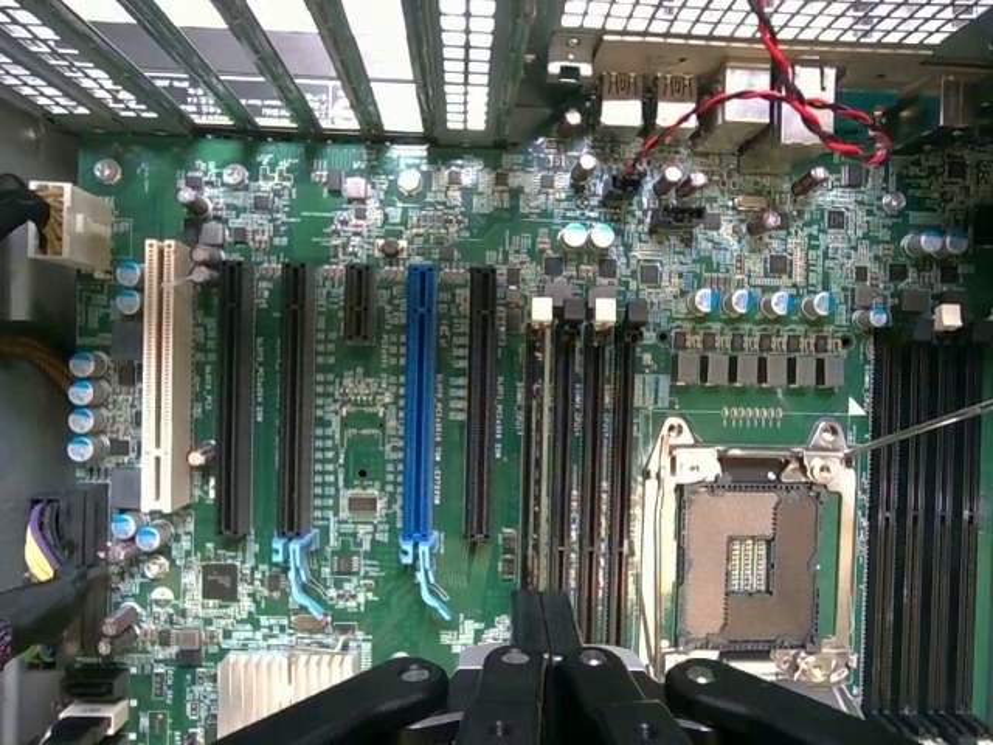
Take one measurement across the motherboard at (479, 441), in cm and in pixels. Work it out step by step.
True span ~ 31.2 cm
Opposite edges: (73, 441), (978, 441)
Span in pixels = 978 - 73 = 905 px
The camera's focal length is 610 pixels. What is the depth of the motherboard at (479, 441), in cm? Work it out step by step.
Distance from the camera = focal length * true span / span in pixels = 610 * 31.2 / 905 = 21.0 cm
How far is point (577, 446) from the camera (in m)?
0.212
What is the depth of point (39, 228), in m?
0.174
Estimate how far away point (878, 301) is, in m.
0.218
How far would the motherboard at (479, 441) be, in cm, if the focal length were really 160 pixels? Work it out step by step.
Distance from the camera = focal length * true span / span in pixels = 160 * 31.2 / 905 = 5.5 cm
